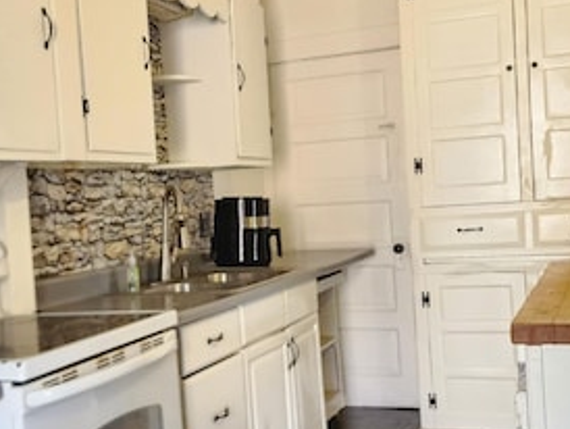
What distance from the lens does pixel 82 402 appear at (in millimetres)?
1862

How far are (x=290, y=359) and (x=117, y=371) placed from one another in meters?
1.44

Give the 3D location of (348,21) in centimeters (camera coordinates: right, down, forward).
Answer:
(33, -102, 473)

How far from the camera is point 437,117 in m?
4.22

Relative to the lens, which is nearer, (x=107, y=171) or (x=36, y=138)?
(x=36, y=138)

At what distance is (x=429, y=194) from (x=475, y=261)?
383mm

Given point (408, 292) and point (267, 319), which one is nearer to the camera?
point (267, 319)

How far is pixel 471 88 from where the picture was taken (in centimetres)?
417

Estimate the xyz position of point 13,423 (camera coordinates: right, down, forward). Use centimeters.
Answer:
(-54, 41, 166)

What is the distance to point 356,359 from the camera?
4.79 metres

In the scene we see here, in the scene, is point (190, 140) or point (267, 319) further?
point (190, 140)

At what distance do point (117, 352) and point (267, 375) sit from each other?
116cm

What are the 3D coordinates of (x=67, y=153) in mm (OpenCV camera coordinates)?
(-634, -178, 2488)

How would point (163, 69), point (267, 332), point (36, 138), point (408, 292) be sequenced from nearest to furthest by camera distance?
point (36, 138)
point (267, 332)
point (163, 69)
point (408, 292)

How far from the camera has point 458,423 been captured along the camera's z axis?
4.25 meters

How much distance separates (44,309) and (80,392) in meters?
0.96

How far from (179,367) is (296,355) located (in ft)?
3.46

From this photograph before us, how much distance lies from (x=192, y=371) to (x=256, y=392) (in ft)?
1.76

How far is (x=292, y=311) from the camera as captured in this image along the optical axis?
3.43 m

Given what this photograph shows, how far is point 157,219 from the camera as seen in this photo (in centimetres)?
379

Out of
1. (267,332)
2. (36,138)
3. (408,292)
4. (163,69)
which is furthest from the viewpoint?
(408,292)

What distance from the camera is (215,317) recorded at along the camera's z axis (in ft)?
8.80

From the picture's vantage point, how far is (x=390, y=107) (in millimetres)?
4718
